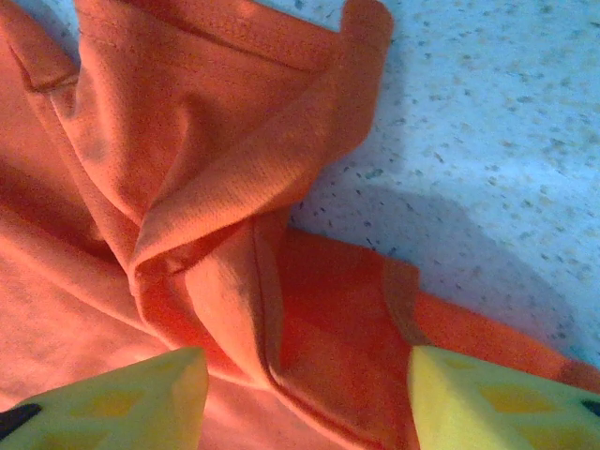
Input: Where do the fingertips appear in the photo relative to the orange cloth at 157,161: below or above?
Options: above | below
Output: below
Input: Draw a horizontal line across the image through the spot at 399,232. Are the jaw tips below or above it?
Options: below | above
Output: below
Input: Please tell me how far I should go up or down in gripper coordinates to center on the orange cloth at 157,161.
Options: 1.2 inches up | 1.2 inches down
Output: 1.2 inches up
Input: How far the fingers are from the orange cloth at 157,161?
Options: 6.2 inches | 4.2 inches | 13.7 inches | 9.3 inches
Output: 4.2 inches
